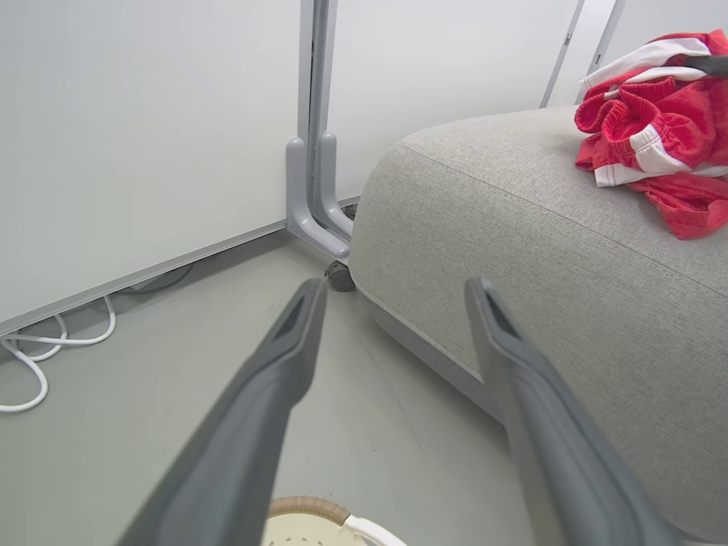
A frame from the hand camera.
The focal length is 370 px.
the surface at (475,169) camera range (centimeters): 39.4
measured distance the surface at (475,169) to the surface at (381,271) (centimeters): 18.7
farthest of the surface at (280,278) and the surface at (382,500): surface at (280,278)
depth reading for the surface at (53,413) (centimeters): 49.7
